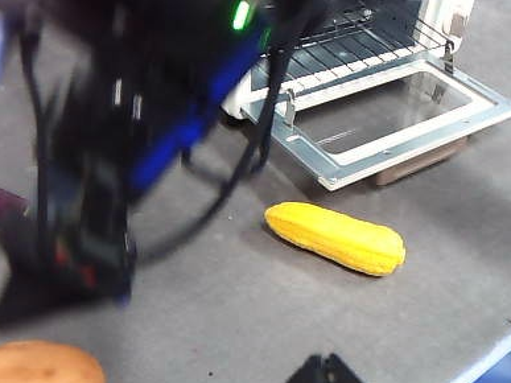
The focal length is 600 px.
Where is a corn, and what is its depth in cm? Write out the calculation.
Pixel: (370, 248)
Opposite edges: (266, 217), (404, 258)
Size in the image = √((404 - 266)² + (258 - 217)²) = 144 px
True size ≈ 13.2 cm
Distance from the camera = focal length · true size / size in the image = 600 · 13.2 / 144 = 55.0 cm
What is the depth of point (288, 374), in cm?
47.1
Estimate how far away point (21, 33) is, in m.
0.28
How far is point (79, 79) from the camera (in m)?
0.29
